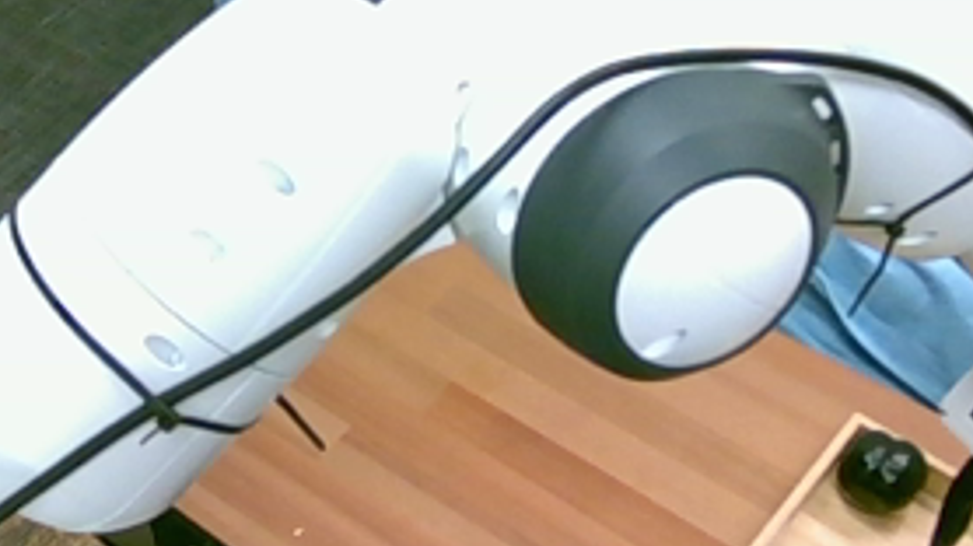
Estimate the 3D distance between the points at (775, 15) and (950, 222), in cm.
12.4
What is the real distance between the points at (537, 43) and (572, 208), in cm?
6.9
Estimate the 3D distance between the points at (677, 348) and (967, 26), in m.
0.170
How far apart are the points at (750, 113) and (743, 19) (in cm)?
6.8
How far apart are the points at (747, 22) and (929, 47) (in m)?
0.064
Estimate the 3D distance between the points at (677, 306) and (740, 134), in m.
0.056
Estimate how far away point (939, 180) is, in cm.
51.6
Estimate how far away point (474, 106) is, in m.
0.470
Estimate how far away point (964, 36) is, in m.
0.492
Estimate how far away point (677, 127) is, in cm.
42.1
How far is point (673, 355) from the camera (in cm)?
44.1
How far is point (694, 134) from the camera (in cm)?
42.0
